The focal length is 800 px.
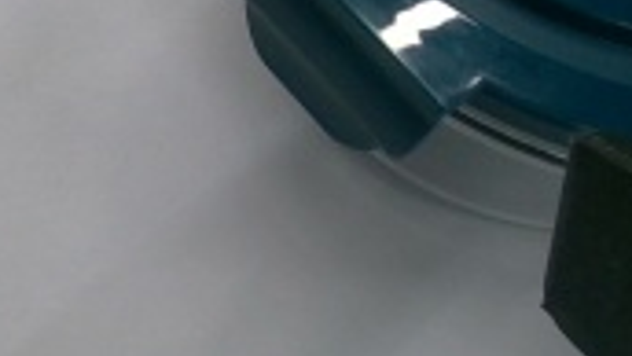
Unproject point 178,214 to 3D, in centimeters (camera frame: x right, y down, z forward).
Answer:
(-3.1, 0.8, 17.5)

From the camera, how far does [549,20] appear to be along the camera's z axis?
128 mm

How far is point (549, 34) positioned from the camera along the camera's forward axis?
4.98 inches

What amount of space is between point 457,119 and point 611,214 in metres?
0.033

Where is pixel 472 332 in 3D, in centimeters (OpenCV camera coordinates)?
(3.2, 3.3, 17.5)

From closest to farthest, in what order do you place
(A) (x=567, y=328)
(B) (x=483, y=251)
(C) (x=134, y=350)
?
1. (A) (x=567, y=328)
2. (C) (x=134, y=350)
3. (B) (x=483, y=251)

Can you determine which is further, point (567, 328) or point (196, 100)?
point (196, 100)

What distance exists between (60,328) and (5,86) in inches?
2.42

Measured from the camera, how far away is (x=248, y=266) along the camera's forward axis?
17.2 cm

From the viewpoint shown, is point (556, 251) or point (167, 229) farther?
point (167, 229)

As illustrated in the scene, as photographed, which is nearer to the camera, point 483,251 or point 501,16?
point 501,16

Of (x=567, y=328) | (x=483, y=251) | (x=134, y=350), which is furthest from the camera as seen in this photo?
(x=483, y=251)

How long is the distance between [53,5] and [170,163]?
2.09 inches

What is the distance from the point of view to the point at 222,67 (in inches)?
7.63

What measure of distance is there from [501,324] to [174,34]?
102mm

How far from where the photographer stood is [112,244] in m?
0.169

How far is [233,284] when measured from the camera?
6.69 inches

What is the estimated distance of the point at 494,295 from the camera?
18.0 centimetres

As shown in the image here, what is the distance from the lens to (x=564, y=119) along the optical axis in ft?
0.365

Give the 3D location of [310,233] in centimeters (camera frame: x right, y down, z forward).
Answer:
(-0.2, 1.2, 17.8)

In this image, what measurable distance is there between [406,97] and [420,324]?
6.9cm

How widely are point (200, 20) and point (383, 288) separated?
0.080 m

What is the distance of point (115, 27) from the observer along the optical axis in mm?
194
